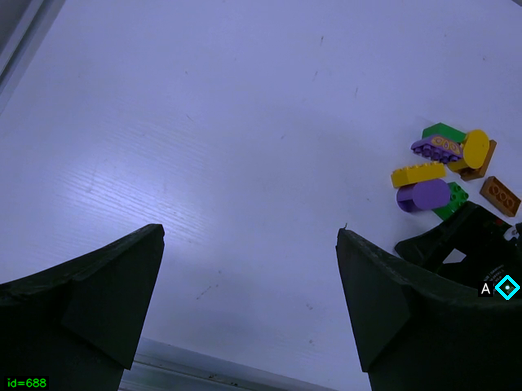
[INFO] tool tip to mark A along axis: 3.9 centimeters
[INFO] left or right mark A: right
